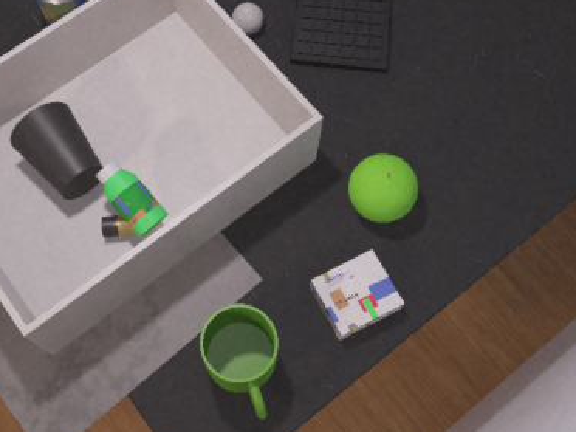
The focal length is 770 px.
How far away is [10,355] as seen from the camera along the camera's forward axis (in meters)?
0.886

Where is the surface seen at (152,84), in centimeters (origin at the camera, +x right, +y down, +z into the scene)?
(-18.1, -17.6, 100.8)

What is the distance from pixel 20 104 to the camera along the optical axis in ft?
3.183

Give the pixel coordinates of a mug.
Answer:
[240,350]

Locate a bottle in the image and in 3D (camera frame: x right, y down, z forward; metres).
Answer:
(130, 198), at (-0.181, -0.020, 0.874)

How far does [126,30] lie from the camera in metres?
1.000

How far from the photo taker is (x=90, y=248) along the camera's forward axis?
0.929 meters

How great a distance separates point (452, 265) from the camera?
0.944m

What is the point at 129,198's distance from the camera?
87.4cm

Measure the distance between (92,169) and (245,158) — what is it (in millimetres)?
196

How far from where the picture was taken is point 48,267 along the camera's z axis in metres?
0.919

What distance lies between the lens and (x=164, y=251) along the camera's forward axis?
2.836 ft

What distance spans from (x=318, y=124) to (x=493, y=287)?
2.676 feet

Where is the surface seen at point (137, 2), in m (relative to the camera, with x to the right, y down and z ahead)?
(-0.195, -0.276, 0.968)

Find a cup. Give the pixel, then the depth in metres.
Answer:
[58,149], 0.888 metres

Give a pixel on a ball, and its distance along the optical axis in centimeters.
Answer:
(248, 17), 100.5 centimeters
